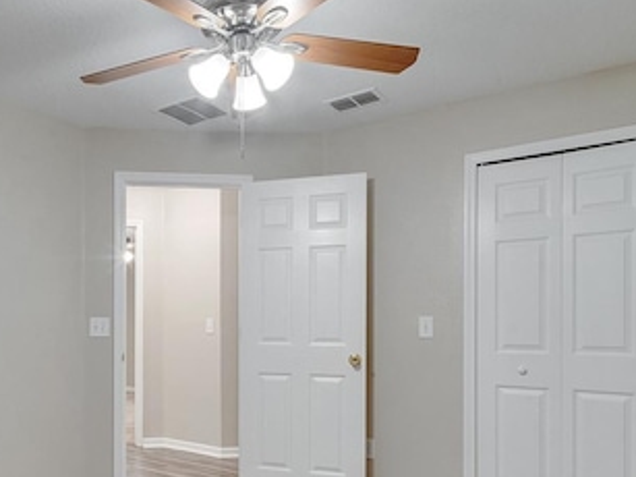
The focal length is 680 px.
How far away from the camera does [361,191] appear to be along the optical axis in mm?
4133

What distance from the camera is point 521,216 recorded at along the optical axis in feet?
12.6

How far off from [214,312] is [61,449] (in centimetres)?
204

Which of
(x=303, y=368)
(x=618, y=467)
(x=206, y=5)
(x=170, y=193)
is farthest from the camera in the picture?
(x=170, y=193)

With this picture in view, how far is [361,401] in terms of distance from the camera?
4.00 m

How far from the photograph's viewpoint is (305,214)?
13.8 ft

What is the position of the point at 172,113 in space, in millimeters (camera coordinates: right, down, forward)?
(-835, -713, 3869)

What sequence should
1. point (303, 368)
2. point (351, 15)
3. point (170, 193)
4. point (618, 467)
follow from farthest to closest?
1. point (170, 193)
2. point (303, 368)
3. point (618, 467)
4. point (351, 15)

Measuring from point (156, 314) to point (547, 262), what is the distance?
3347 millimetres

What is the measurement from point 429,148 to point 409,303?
0.90m

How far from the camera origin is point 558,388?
3.64 m

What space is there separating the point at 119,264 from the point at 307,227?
3.88 ft

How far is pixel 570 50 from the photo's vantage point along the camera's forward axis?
3.36m

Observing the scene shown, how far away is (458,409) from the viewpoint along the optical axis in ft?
12.8

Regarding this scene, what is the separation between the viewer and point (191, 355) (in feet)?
18.5

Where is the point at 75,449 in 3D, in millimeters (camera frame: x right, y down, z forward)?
(-1463, 1274, 3840)

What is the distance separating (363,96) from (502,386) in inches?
67.9

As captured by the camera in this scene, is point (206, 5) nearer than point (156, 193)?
Yes

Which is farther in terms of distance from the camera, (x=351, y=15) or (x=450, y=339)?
(x=450, y=339)

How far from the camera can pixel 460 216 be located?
4.00 meters

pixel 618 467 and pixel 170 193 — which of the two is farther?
pixel 170 193

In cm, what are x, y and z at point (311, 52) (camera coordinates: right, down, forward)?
(-3, -63, 245)

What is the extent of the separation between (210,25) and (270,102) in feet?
5.30
